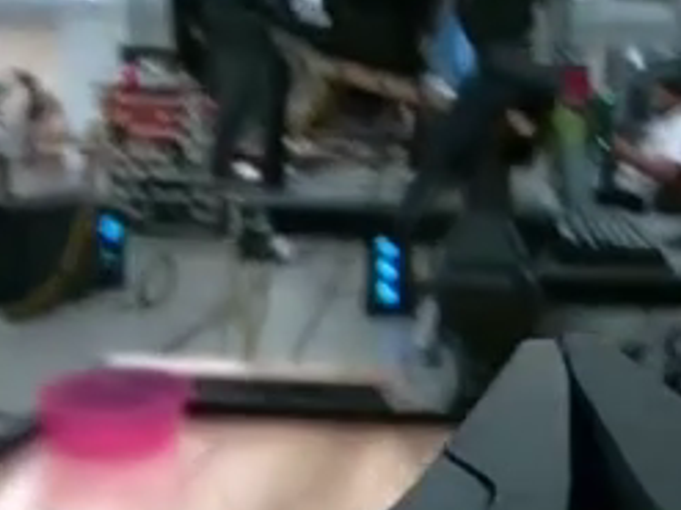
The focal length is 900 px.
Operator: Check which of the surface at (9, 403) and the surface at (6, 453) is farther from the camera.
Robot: the surface at (9, 403)
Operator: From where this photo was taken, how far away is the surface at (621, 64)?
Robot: 4.66 m
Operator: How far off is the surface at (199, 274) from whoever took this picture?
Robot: 5.41 m
